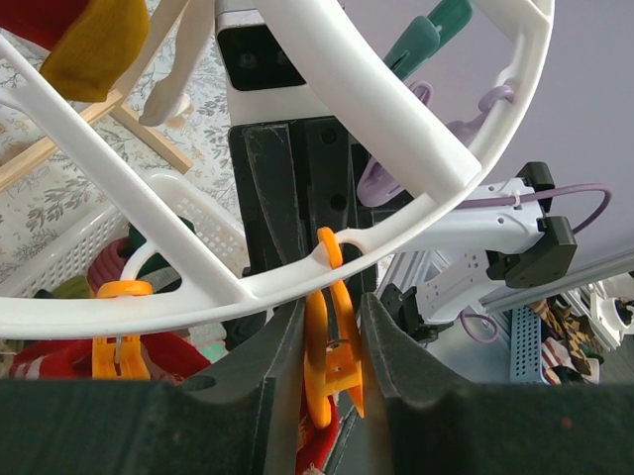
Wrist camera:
the spot at (x=563, y=327) depth value = 1002 mm
the spot at (x=215, y=313) depth = 111 mm
camera-to-spot at (x=578, y=304) distance = 1178 mm
camera-to-spot at (x=519, y=335) distance = 1001 mm
distance camera to the spot at (x=600, y=129) = 698 mm
estimated 3D distance, the spot at (x=563, y=327) to the spot at (x=600, y=129) = 520 mm
